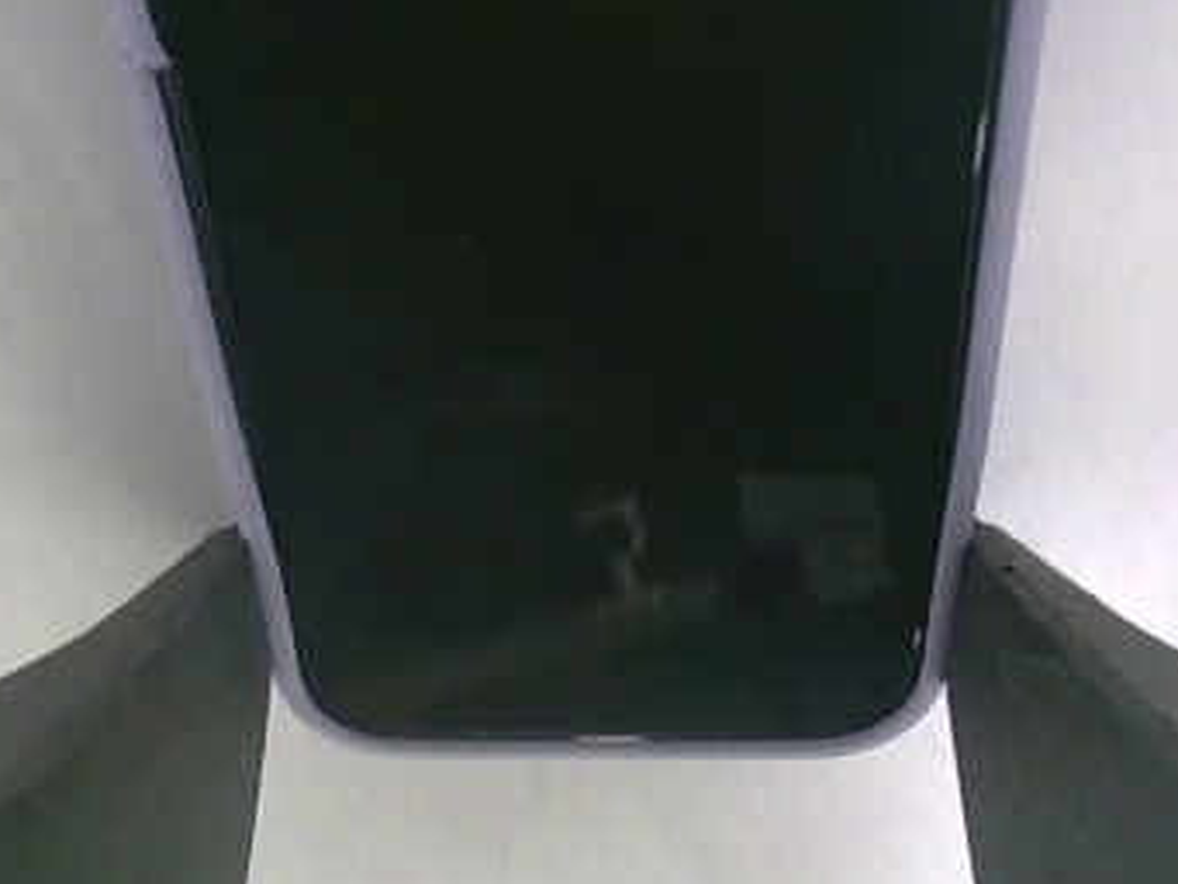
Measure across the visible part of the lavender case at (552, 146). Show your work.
Physical size: about 6.7 cm
Edges: (174, 146), (996, 146)
Apparent size = 996 - 174 = 822 px
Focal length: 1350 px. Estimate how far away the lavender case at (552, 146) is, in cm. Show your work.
Depth = focal length * physical size / apparent size = 1350 * 6.7 / 822 = 11.0 cm
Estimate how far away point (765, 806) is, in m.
0.174
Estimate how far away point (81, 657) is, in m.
0.104
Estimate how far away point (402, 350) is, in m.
0.119
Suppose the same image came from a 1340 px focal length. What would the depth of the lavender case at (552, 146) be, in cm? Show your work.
Depth = focal length * physical size / apparent size = 1340 * 6.7 / 822 = 10.9 cm
